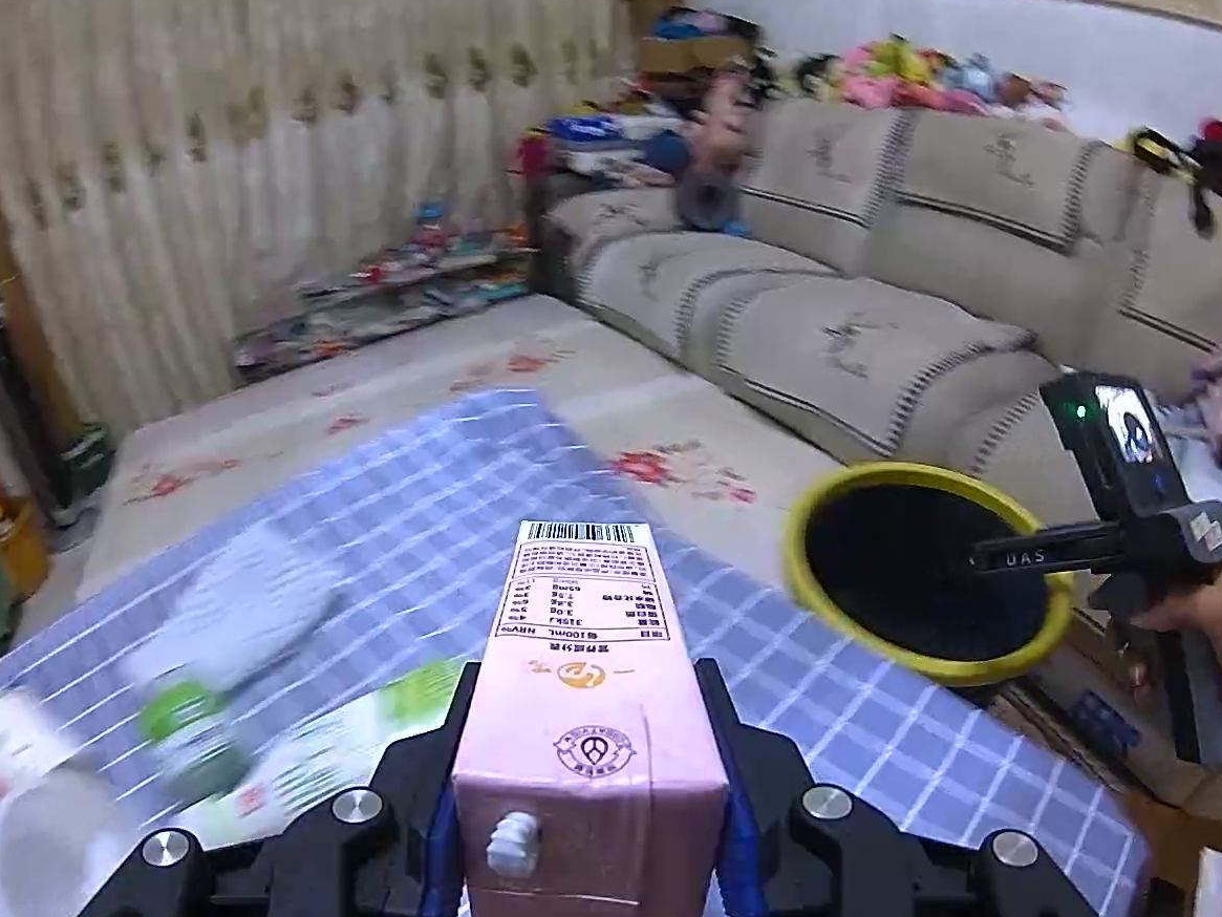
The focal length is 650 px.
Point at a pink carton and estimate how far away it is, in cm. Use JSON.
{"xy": [588, 780], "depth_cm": 8.2}
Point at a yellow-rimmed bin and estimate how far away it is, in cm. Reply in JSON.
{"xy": [880, 538], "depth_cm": 53.7}
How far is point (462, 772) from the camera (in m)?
0.082
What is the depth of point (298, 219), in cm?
234.1
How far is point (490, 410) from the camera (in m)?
0.518
